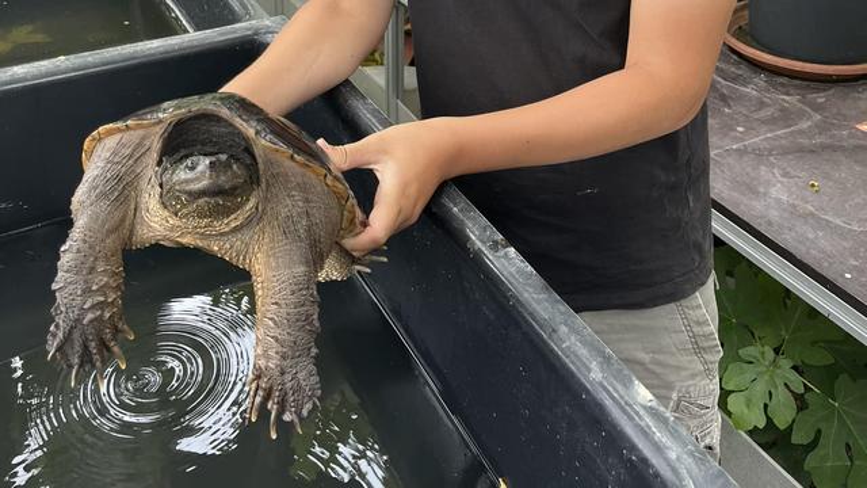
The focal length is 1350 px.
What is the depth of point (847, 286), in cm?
136.1
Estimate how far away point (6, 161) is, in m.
1.39
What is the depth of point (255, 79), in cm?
124.1
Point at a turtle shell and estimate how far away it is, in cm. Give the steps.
Location: (258, 128)
Endpoints: (95, 130), (363, 214)
Apparent span = √((363 - 95)² + (214 - 130)²) = 281 px
Actual span ≈ 23.0 cm
Depth = focal length × actual span / apparent span = 1350 × 23.0 / 281 = 110.5 cm
